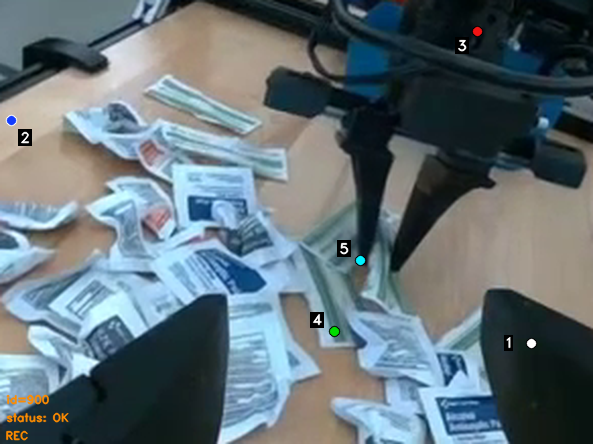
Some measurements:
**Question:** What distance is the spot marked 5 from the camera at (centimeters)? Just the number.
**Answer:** 39.9

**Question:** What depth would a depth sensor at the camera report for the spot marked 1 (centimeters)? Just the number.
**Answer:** 8.7

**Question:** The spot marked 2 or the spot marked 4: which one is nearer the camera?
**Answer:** spot marked 4

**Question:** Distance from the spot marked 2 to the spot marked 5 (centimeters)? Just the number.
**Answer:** 24.4

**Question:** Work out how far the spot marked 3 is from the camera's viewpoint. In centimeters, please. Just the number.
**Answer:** 33.0

